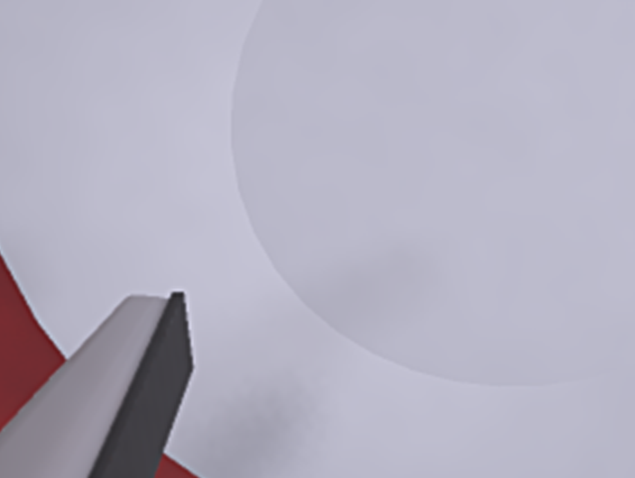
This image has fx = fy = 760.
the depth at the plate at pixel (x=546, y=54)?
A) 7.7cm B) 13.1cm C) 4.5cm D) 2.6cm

B

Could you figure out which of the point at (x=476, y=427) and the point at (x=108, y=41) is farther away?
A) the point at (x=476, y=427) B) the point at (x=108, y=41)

A

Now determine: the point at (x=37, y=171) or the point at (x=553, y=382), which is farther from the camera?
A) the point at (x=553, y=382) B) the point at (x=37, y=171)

A

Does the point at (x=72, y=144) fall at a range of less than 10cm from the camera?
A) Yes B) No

B

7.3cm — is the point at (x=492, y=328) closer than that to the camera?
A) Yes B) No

B

